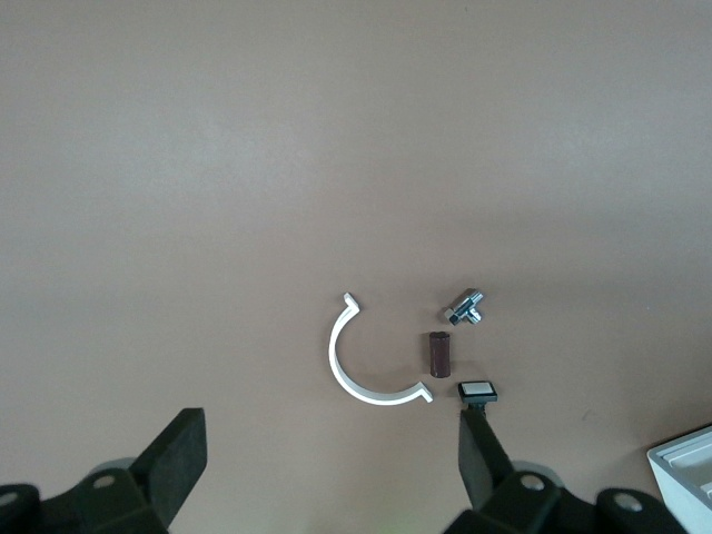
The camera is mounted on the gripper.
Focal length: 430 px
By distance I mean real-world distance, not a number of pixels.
Tell me how far it is between the spot at [147, 342] and the spot at [651, 401].
About 30.1 inches.
Distance, the spot at [55, 406] to the spot at [206, 338]?
About 10.5 inches.
How far from the spot at [394, 448] is the spot at [97, 451]?
About 18.4 inches.
